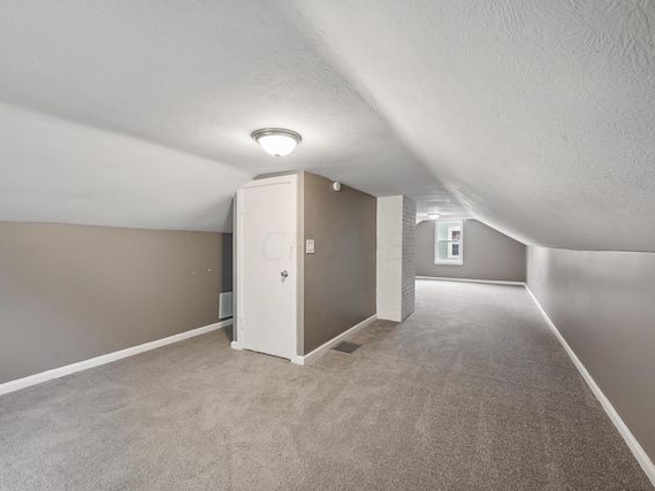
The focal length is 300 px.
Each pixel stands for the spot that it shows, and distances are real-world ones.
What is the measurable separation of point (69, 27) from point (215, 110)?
71 cm

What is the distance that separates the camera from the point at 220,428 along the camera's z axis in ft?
6.54

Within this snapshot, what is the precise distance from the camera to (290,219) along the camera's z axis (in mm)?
3154

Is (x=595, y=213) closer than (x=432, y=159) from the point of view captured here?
Yes

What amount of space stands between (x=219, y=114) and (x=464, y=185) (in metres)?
2.28

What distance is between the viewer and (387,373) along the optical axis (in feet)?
9.27

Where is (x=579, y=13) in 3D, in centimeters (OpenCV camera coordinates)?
(42, -38, 48)

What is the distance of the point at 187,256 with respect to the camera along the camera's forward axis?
3.91 metres

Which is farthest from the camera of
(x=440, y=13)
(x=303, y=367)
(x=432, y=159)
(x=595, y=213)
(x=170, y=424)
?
(x=303, y=367)

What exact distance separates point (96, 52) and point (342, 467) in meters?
2.28

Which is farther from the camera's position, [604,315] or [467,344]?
[467,344]

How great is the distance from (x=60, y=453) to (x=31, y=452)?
0.17m

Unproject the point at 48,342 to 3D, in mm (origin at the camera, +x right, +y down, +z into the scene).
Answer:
(-2516, 873, 2743)

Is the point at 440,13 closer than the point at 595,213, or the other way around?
the point at 440,13

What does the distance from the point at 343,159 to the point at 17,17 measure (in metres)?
2.04

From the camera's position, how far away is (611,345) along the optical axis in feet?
7.03

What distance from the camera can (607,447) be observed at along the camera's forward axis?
176cm

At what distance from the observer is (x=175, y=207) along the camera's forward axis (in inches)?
129

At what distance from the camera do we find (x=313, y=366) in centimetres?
301

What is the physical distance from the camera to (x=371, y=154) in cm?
253

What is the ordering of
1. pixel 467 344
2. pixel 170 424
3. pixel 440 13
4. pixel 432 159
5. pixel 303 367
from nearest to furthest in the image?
1. pixel 440 13
2. pixel 170 424
3. pixel 432 159
4. pixel 303 367
5. pixel 467 344

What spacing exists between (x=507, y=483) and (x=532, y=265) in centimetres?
652

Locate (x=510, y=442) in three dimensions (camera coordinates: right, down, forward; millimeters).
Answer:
(1137, 1221, 1822)
